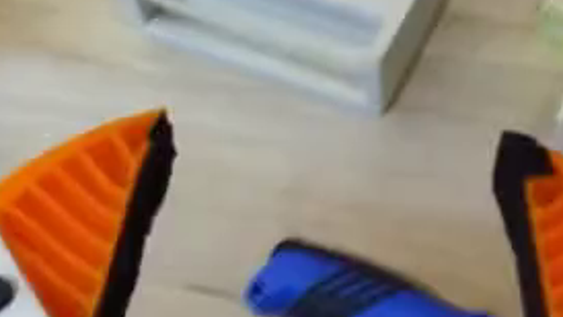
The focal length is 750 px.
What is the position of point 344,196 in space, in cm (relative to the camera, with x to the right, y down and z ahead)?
(3.6, 2.1, 43.4)

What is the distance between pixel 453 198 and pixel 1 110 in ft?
0.965

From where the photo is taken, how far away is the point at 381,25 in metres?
0.436

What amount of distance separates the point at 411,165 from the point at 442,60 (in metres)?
0.081

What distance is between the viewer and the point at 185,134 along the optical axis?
0.471 metres

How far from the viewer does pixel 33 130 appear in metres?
0.487

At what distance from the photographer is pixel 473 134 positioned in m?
0.444

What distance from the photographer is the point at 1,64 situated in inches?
20.40

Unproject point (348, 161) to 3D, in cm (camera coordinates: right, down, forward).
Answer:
(4.0, 0.1, 44.6)

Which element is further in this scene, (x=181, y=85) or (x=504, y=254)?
(x=181, y=85)

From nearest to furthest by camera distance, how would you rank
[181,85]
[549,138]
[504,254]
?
[504,254] < [549,138] < [181,85]

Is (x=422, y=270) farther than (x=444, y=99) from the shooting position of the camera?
No

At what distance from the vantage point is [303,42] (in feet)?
1.561

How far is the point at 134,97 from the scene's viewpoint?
0.490 metres

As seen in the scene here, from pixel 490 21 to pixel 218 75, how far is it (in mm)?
183

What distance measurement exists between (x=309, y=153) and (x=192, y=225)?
0.080m

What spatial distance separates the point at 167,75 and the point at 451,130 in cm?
18.7

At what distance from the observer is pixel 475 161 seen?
0.435m

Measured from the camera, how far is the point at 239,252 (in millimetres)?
425

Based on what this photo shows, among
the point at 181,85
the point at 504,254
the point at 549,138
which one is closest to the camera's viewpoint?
the point at 504,254

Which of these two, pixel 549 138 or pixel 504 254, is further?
pixel 549 138

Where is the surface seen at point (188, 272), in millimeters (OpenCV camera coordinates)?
(-51, 62, 423)

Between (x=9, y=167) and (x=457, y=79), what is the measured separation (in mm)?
283
